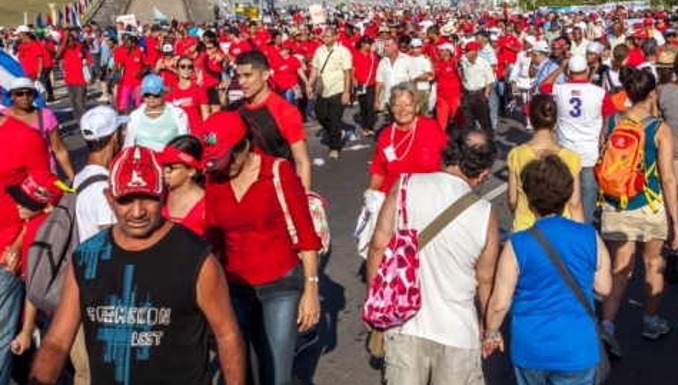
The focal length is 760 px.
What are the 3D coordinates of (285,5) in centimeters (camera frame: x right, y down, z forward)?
(-474, -1669, 6764)

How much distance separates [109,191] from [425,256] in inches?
55.4

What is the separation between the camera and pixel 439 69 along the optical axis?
10811mm

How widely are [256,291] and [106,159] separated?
49.4 inches

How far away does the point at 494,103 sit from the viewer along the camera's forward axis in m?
12.9

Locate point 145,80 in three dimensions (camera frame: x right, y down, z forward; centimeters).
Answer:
(-163, -95, 658)

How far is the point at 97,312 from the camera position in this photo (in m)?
2.82

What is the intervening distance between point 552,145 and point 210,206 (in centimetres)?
233

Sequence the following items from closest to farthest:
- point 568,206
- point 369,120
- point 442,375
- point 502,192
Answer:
point 442,375 < point 568,206 < point 502,192 < point 369,120

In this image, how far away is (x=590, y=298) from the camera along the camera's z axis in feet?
10.7

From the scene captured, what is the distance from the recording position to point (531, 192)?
330 cm

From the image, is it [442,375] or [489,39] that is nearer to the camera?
[442,375]

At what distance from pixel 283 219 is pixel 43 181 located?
4.49ft

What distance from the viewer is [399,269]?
336cm

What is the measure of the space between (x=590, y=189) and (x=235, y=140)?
367cm

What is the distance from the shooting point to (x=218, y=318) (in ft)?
9.34

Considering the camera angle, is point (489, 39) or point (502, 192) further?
point (489, 39)

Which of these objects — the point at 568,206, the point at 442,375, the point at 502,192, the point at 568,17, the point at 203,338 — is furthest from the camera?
the point at 568,17

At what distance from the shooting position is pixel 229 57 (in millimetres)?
15663

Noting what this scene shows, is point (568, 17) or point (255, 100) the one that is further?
point (568, 17)

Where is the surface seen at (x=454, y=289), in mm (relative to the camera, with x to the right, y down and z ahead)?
(522, 438, 3439)

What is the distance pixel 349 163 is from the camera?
11604 mm

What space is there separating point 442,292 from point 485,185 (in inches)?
255
